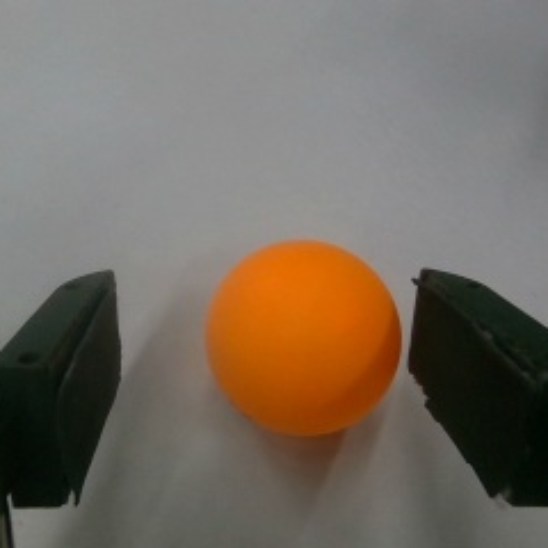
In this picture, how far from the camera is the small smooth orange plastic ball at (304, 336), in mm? The small smooth orange plastic ball at (304, 336) sits about 88 mm away.
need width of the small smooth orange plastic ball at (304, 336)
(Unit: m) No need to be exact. Around 0.04 m across.
